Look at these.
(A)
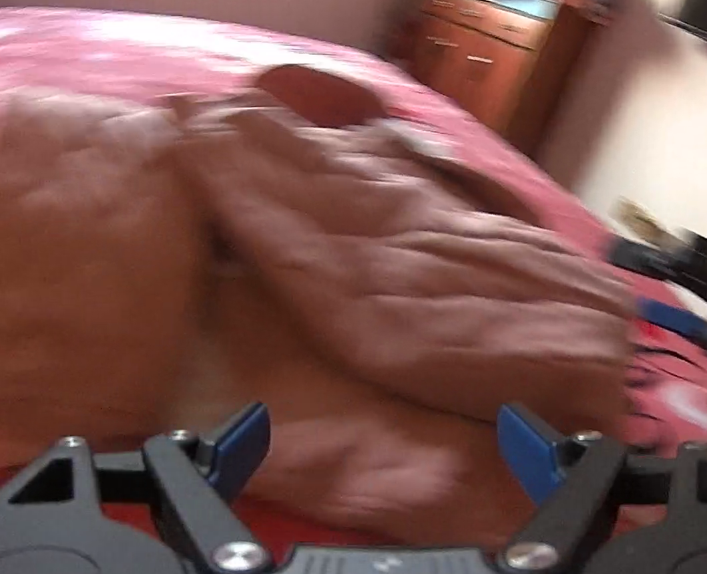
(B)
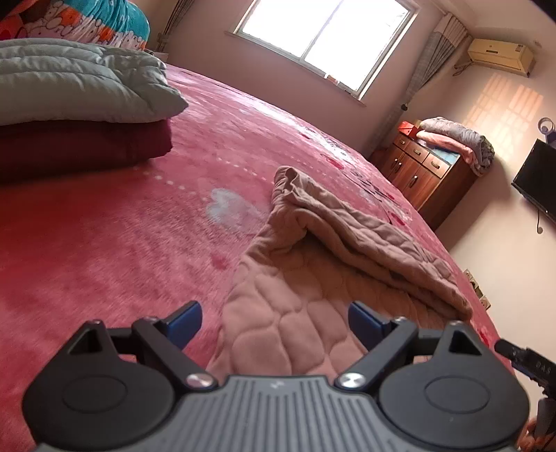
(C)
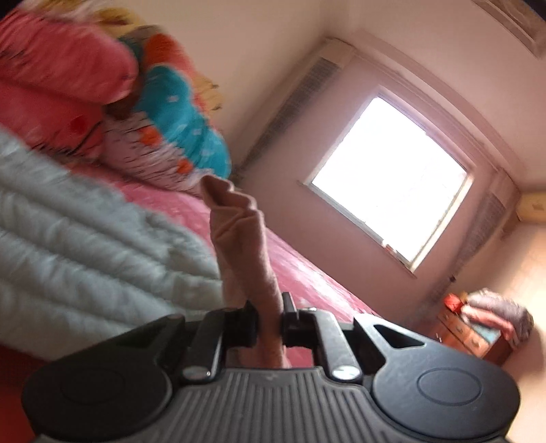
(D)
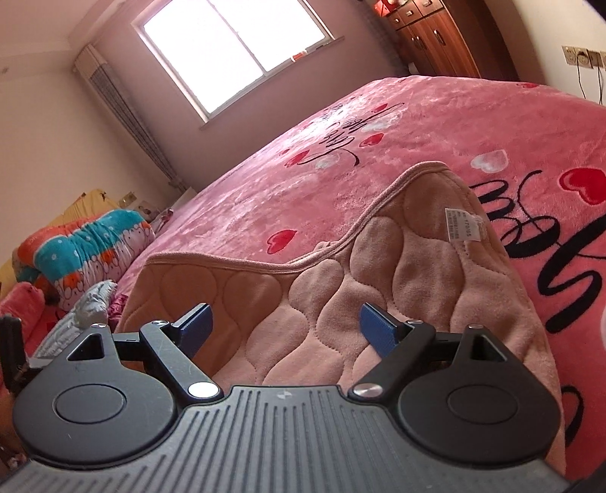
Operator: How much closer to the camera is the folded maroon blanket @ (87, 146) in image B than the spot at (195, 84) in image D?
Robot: 1.80 meters.
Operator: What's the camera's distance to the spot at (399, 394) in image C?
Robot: Around 0.05 meters.
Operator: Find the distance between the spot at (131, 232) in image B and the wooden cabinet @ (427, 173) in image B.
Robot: Around 1.88 meters.
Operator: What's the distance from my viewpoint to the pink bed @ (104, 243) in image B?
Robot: Around 0.18 meters.
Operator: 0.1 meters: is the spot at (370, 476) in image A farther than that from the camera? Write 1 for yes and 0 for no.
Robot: 1
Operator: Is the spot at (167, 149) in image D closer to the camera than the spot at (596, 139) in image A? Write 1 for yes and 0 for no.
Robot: 0
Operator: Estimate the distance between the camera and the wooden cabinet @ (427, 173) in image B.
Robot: Around 1.56 meters.
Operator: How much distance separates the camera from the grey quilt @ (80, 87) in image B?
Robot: Around 0.16 meters.
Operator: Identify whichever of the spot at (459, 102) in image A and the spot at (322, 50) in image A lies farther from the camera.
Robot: The spot at (459, 102) in image A.
